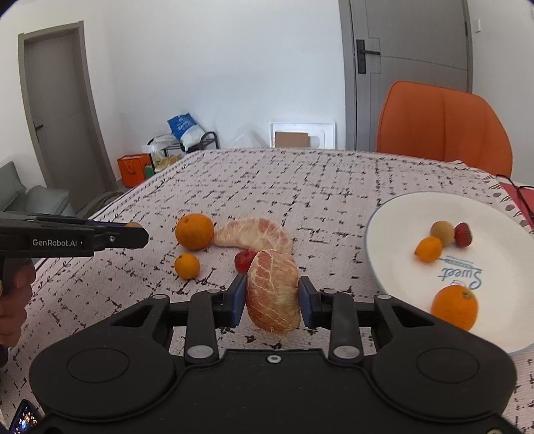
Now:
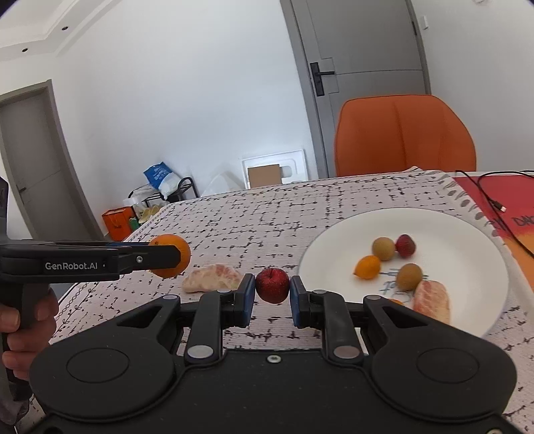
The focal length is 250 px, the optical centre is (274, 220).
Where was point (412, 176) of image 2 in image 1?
[458, 169]
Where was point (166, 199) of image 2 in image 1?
[186, 151]
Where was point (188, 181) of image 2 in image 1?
[211, 135]
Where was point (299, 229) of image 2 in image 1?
[349, 196]
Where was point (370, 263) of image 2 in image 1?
[434, 244]
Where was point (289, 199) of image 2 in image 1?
[335, 164]
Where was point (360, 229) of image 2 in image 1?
[420, 208]
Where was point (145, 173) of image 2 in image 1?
[169, 121]
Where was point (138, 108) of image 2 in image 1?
[171, 56]
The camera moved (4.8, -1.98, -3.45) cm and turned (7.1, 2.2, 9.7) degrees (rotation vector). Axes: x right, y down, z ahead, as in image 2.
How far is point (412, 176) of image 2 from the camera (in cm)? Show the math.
Same point in image 1: (458, 169)
Lens distortion: too large to triangulate
Depth by eye ≈ 44.2 cm
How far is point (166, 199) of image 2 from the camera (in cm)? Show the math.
Same point in image 1: (186, 151)
Lens distortion: too large to triangulate
Depth by eye ≈ 190.1 cm
